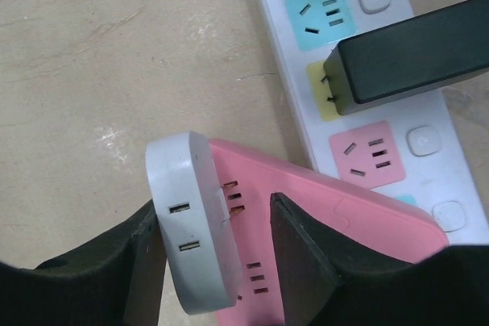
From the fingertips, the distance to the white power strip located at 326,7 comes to 5.0 inches.
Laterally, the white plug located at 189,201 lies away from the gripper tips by 0.4 inches left.
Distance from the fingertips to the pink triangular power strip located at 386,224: 2.9 inches.
